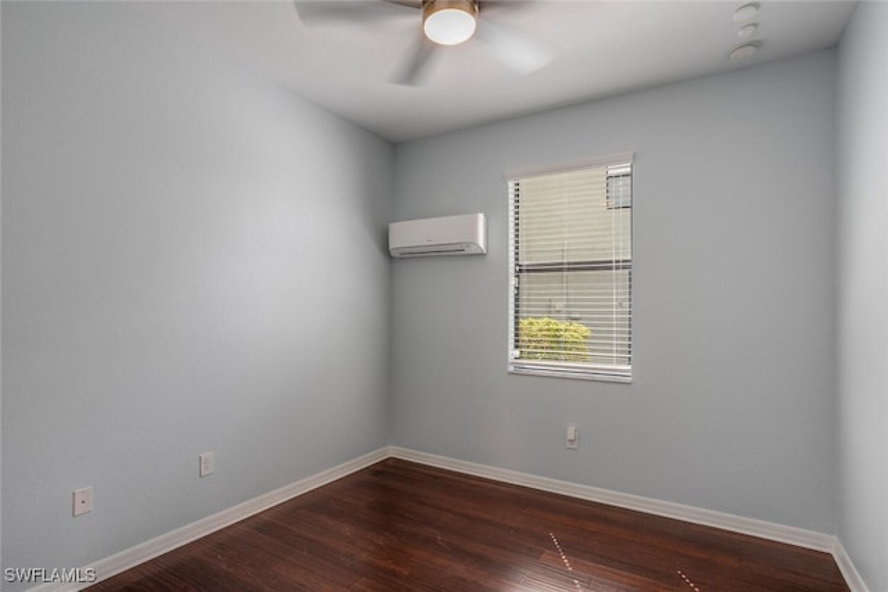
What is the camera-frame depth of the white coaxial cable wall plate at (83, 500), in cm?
197.5
